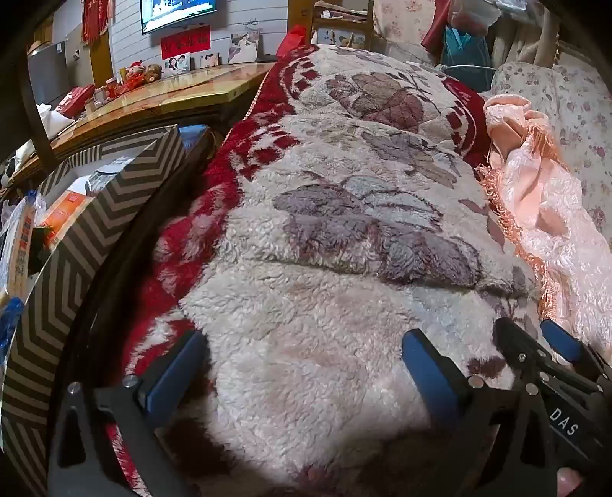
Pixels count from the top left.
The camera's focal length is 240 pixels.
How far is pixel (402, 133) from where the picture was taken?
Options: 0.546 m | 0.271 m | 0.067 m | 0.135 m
0.271 m
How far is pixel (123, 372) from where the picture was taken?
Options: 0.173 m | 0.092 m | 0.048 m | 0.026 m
0.092 m
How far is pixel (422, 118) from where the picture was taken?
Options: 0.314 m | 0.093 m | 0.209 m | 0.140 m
0.314 m
